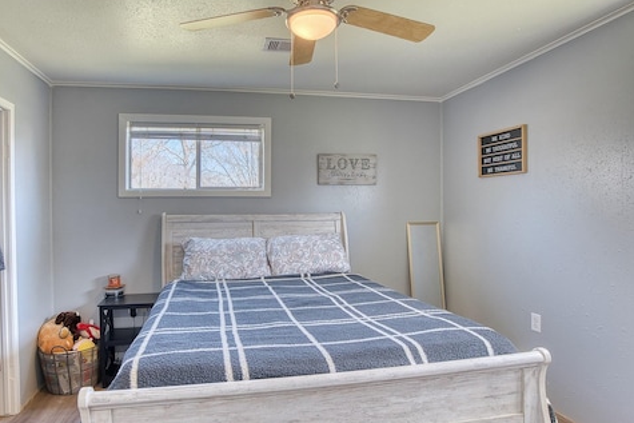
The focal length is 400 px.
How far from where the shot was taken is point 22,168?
2.58 m

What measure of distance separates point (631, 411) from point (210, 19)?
9.61 feet

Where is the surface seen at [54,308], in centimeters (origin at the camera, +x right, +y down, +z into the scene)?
(-218, 81, 305)

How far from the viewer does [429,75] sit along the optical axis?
3328 mm

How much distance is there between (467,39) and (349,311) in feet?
6.16

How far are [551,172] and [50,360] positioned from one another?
3744 mm

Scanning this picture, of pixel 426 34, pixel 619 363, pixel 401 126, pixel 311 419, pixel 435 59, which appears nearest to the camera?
pixel 311 419

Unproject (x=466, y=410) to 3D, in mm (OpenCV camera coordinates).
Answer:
(555, 751, 1551)

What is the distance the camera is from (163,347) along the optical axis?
4.74ft

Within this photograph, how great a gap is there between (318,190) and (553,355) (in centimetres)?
214

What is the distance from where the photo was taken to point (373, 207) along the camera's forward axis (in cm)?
386

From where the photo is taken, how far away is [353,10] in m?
1.72

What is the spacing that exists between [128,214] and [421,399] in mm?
2737

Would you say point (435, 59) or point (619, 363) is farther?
point (435, 59)

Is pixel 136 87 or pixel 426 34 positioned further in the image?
pixel 136 87

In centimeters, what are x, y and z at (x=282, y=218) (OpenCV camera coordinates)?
(-32, 6, 353)

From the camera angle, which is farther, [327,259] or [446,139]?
[446,139]

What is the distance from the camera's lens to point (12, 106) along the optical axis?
2.45 meters

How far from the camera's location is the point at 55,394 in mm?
2727

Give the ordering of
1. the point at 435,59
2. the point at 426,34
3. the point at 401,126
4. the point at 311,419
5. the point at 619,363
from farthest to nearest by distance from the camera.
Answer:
the point at 401,126 → the point at 435,59 → the point at 619,363 → the point at 426,34 → the point at 311,419

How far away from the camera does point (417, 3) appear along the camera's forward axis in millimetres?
2134

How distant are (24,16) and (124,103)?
4.08 ft

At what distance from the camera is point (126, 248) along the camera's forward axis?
323cm
